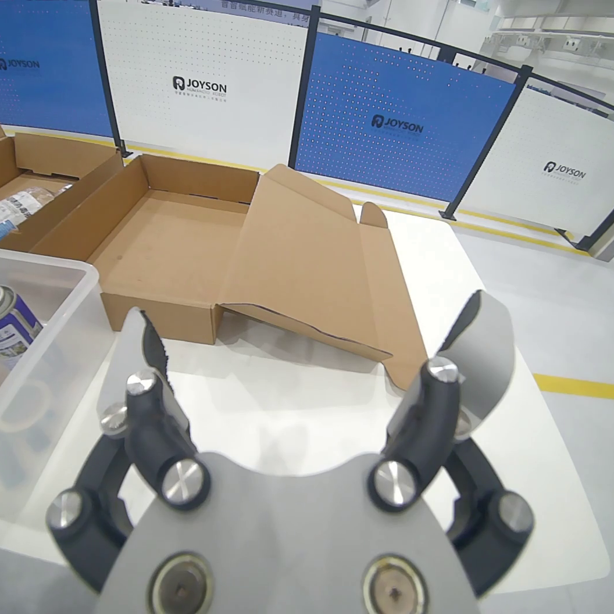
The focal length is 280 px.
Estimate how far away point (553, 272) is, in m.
2.11
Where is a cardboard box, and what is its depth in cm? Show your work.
Pixel: (175, 242)
Opposite edges: (65, 220), (406, 289)
Size in the image = √((406 - 65)² + (289 - 220)²) = 348 px
Physical size ≈ 48.4 cm
Distance from the camera = focal length × physical size / size in the image = 280 × 48.4 / 348 = 38.9 cm
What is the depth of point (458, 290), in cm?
46.0
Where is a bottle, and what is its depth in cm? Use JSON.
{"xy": [9, 214], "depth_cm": 32.5}
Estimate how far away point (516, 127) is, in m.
1.99
